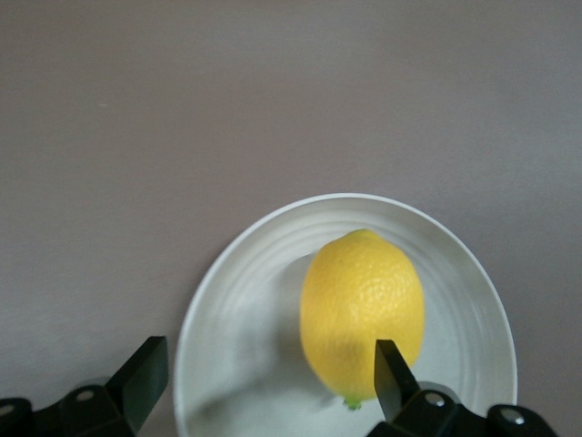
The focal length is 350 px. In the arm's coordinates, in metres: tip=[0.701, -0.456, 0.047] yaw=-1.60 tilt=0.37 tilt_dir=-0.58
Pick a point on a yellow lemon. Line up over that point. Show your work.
Yellow lemon: pixel (363, 309)
Where the gripper would land: (262, 346)
Error right in the image ≈ 0.039 m
Error up in the image ≈ 0.020 m
Image right, in the arm's axes = (cos(yaw), sin(yaw)) = (cos(-1.60), sin(-1.60)) = (-0.029, -1.000)
Image up, in the arm's axes = (-sin(yaw), cos(yaw)) = (1.000, -0.029)
Move = error right · image right + error up · image up = 0.039 · (-0.029, -1.000) + 0.020 · (1.000, -0.029) = (0.019, -0.040) m
Goal = tip + move = (0.701, -0.456) + (0.019, -0.040) = (0.720, -0.496) m
Distance to move = √(0.019² + (-0.040)²) = 0.044 m
Lined up before the move (within 0.02 m)? 0.044 ≥ 0.02, so no
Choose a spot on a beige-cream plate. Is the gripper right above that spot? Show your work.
Beige-cream plate: pixel (236, 309)
Where the gripper would land: (262, 346)
Error right in the image ≈ -0.016 m
Error up in the image ≈ 0.021 m
Image right, in the arm's axes = (cos(yaw), sin(yaw)) = (cos(-1.60), sin(-1.60)) = (-0.029, -1.000)
Image up, in the arm's axes = (-sin(yaw), cos(yaw)) = (1.000, -0.029)
Move = error right · image right + error up · image up = -0.016 · (-0.029, -1.000) + 0.021 · (1.000, -0.029) = (0.021, 0.015) m
Goal = tip + move = (0.701, -0.456) + (0.021, 0.015) = (0.722, -0.441) m
Distance to move = √(0.021² + 0.015²) = 0.026 m
Lined up (within 0.02 m)? 0.026 ≥ 0.02, so no
